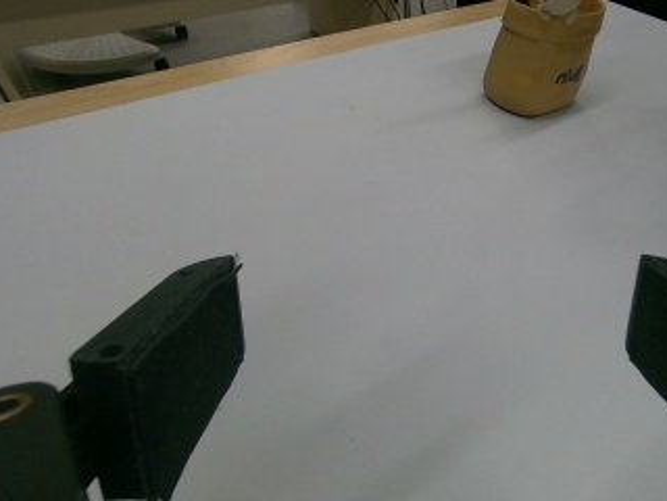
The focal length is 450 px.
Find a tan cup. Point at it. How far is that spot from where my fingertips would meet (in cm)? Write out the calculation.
Where the fingertips would meet: pixel (426, 280), depth ≈ 11.4 cm
Tan cup: pixel (536, 67), depth ≈ 33.9 cm
Ahead = object depth - fingertip depth = 33.9 - 11.4 = 22.5 cm
Right of the fingertips ≈ 10.2 cm
Down from the fingertips ≈ -14.5 cm
Total distance = sqrt(ahead^2 + right^2 + down^2) = sqrt(22.5^2 + 10.2^2 + (-14.5)^2) = 28.6 cm
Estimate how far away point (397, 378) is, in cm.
19.9
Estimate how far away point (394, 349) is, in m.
0.209
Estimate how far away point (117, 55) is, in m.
1.567
